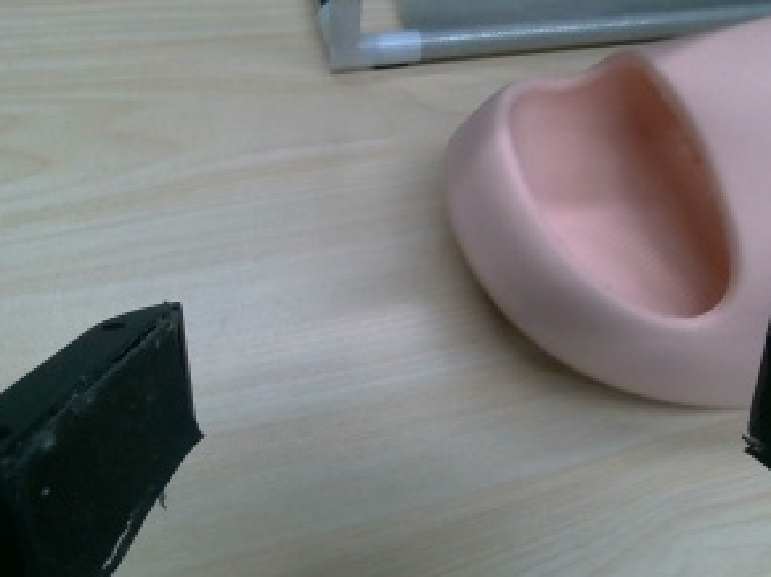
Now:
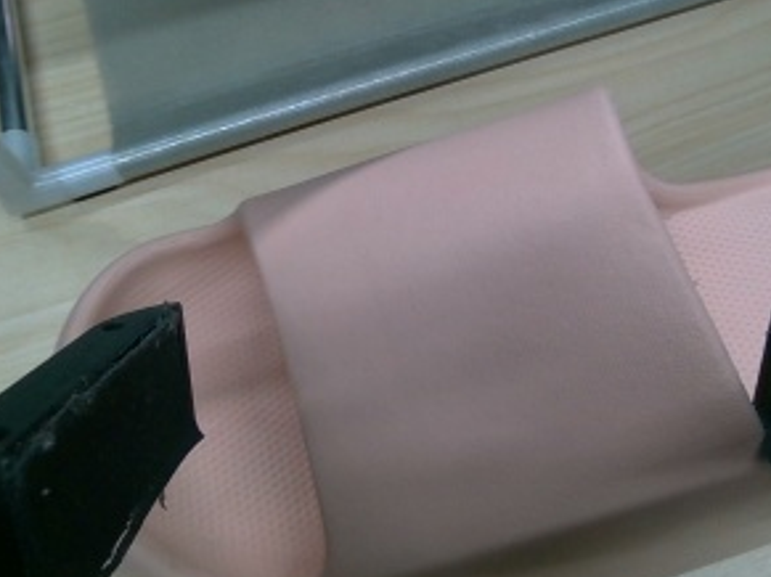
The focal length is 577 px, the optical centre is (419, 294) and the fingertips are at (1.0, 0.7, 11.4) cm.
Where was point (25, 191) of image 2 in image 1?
[351, 47]
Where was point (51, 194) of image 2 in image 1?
[367, 56]
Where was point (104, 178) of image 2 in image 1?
[411, 52]
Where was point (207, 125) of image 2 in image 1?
[495, 28]
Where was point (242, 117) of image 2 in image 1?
[522, 28]
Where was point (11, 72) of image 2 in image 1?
out of view
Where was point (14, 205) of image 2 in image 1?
[339, 57]
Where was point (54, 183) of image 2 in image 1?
[372, 47]
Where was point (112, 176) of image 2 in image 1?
[417, 52]
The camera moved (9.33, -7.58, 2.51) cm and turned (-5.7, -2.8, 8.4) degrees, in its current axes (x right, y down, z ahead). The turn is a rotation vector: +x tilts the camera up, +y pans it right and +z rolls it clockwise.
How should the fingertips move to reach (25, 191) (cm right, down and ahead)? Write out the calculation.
Same point in image 1: (351, 47)
Lens distortion: small
With the camera's turn undone = (351, 47) rotated by (5.7, 2.8, -8.4) degrees = (336, -11)
Disparity in x = 336 - 25 = 311 px
Pixels from centre = 336 - 419 = -83 px
Depth = (focal length * move right - pixels from centre * move ahead) / disparity = (577 * 9.33 - (-83) * 2.51) / 311 = (5383.41 - (-208.33)) / 311 = 5591.74 / 311 = 18.0 cm
Right of the camera = (x - centre x) * depth / focal length = (25 - 419) * 18.0 / 577 = -12.3 cm
Down from the camera = (y - centre y) * depth / focal length = (191 - 294) * 18.0 / 577 = -3.2 cm
From the fingertips = (right, down, depth) - fingertips = (-12.3, -3.2, 18.0) - (1.0, 0.7, 11.4) = (-13.3, -3.9, 6.6) cm
If I closed now, would that point be between the fingertips? no
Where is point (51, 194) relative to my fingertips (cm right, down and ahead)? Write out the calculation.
Same point in image 1: (367, 56)
Lens distortion: small
With the camera's turn undone = (367, 56) rotated by (5.7, 2.8, -8.4) degrees = (354, -4)
Disparity in x = 354 - 51 = 303 px
Pixels from centre = 354 - 419 = -65 px
Depth = (focal length * move right - pixels from centre * move ahead) / disparity = (577 * 9.33 - (-65) * 2.51) / 303 = (5383.41 - (-163.15)) / 303 = 5546.56 / 303 = 18.3 cm
Right of the camera = (x - centre x) * depth / focal length = (51 - 419) * 18.3 / 577 = -11.7 cm
Down from the camera = (y - centre y) * depth / focal length = (194 - 294) * 18.3 / 577 = -3.2 cm
From the fingertips = (right, down, depth) - fingertips = (-11.7, -3.2, 18.3) - (1.0, 0.7, 11.4) = (-12.7, -3.9, 6.9) cm
If I closed now, would that point be between the fingertips? no
